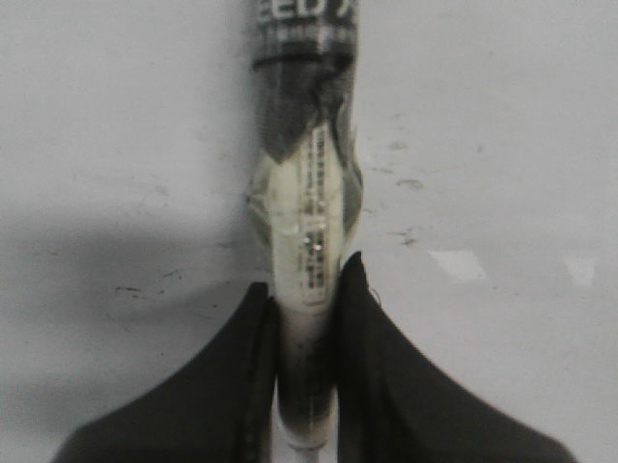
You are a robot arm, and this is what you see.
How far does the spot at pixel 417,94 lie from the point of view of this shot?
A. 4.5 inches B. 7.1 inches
A.
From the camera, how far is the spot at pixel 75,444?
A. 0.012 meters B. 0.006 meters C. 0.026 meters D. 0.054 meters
D.
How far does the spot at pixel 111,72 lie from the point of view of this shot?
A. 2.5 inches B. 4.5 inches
B.
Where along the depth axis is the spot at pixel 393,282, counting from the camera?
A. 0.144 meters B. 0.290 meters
A.
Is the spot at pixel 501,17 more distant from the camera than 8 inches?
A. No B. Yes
A.
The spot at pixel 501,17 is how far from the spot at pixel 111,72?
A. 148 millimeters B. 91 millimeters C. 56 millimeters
B.
